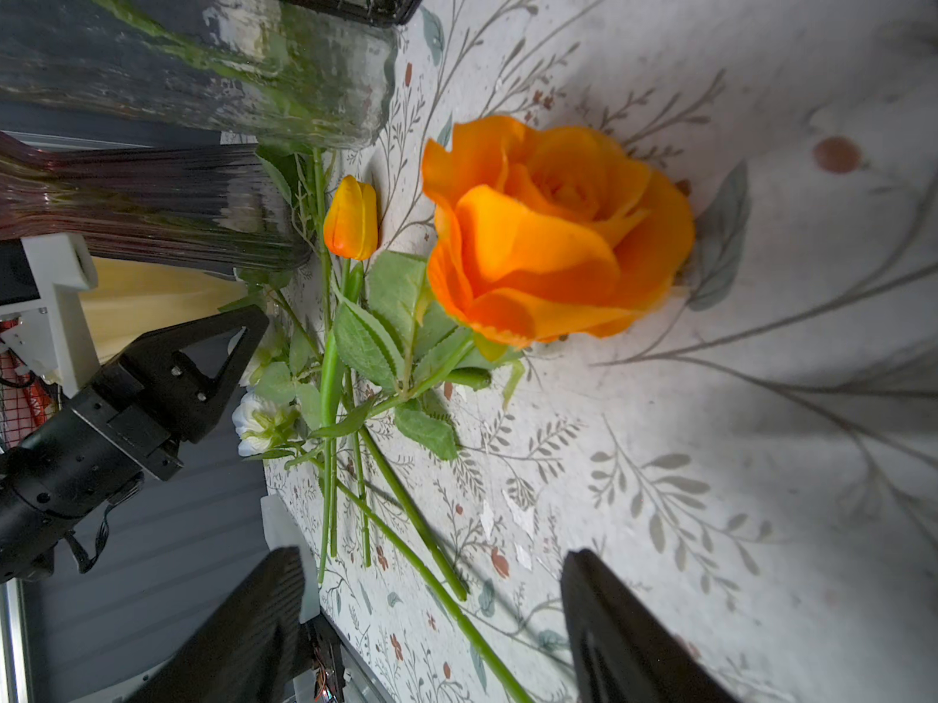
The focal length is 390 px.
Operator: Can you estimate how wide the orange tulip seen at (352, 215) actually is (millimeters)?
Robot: 32 mm
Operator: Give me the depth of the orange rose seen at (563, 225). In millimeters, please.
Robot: 85 mm
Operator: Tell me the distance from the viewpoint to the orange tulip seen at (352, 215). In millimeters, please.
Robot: 236 mm
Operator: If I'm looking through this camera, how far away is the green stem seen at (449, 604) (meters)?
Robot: 0.215 m
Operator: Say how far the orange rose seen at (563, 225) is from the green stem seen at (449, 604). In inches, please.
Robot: 8.1 in
